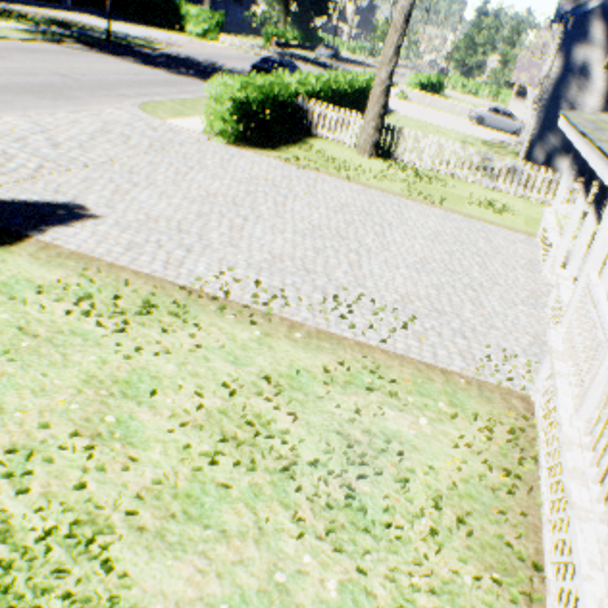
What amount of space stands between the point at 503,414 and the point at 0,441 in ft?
19.1

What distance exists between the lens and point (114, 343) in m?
7.95

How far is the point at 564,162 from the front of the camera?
1074 inches

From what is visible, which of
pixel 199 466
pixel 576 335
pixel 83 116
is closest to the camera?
pixel 199 466

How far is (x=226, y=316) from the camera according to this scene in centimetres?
916

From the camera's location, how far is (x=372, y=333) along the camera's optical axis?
376 inches

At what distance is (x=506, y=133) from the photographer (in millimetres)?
44106

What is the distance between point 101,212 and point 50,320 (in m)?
4.28

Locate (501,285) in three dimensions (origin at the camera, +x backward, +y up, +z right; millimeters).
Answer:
(-12909, 397, 4309)

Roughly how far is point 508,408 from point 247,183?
32.8 ft

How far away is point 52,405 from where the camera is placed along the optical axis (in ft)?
21.8

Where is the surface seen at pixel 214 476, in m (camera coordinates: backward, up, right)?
(-6.05, -1.67, -0.83)

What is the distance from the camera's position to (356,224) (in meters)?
14.8

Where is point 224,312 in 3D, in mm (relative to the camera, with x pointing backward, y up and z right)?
(-9262, -141, -1106)

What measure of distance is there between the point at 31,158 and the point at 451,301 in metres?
9.23

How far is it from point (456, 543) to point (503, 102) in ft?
264

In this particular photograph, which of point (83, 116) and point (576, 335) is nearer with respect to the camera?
point (576, 335)

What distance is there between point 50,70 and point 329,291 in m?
18.4

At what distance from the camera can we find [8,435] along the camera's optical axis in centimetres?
613

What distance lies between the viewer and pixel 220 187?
1516 centimetres

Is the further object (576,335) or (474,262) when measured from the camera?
(474,262)

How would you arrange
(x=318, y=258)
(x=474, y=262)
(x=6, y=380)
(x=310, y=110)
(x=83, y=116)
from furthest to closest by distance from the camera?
(x=310, y=110) > (x=83, y=116) > (x=474, y=262) > (x=318, y=258) > (x=6, y=380)

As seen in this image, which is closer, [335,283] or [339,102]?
[335,283]
